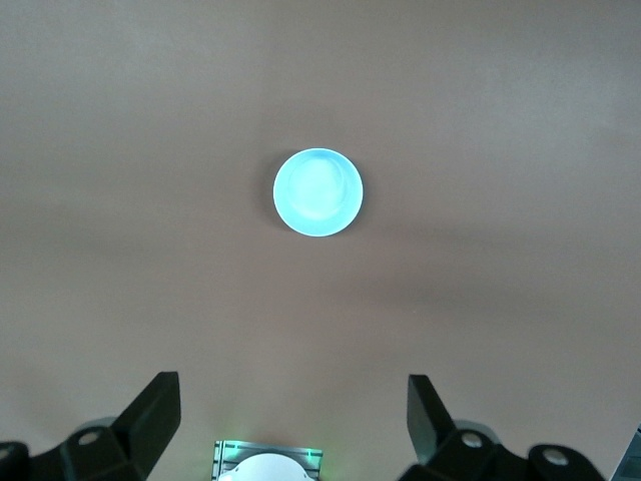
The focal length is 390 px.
Q: narrower than 22 cm, the blue bowl at [318, 184]?
A: yes
